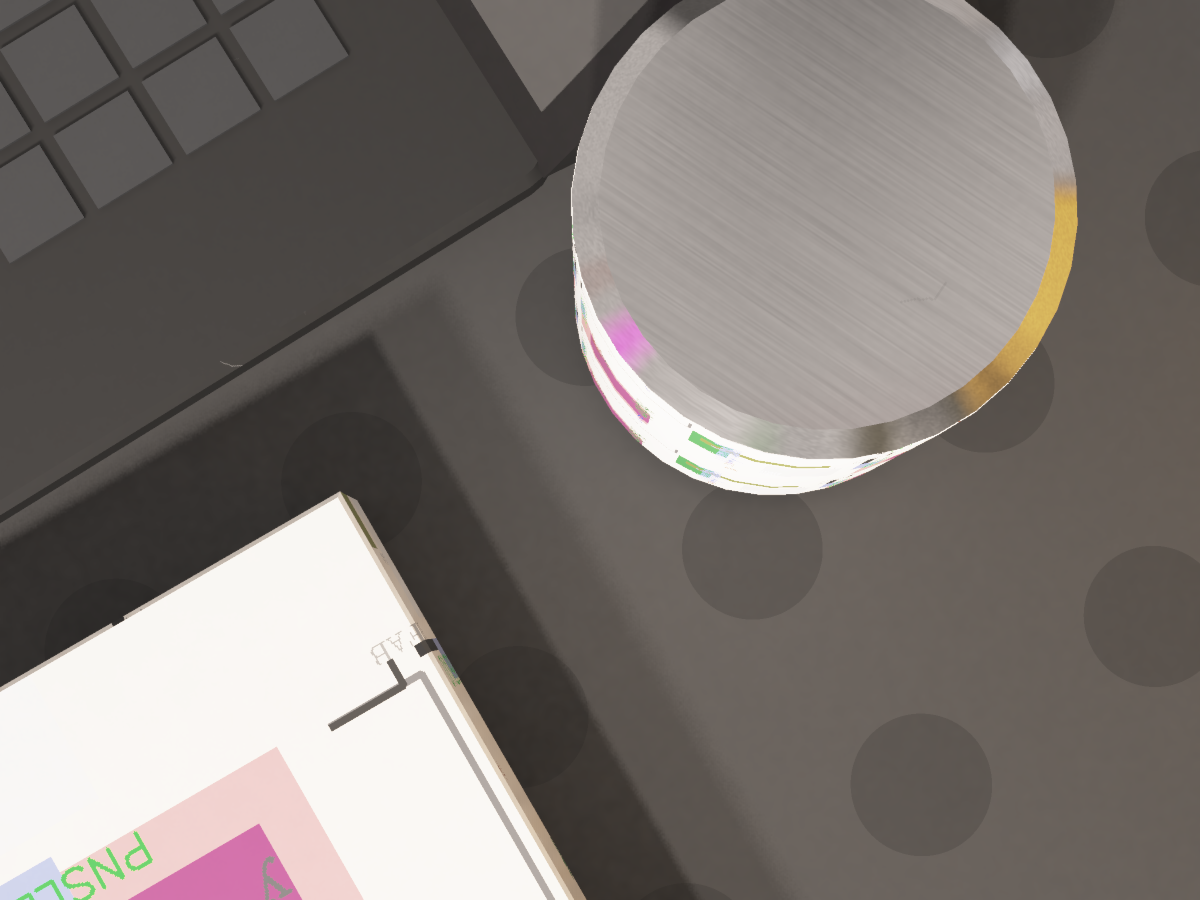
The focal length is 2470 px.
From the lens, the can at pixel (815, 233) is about 356 millimetres away.
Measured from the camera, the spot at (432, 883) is 425 millimetres away.
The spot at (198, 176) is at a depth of 455 millimetres.
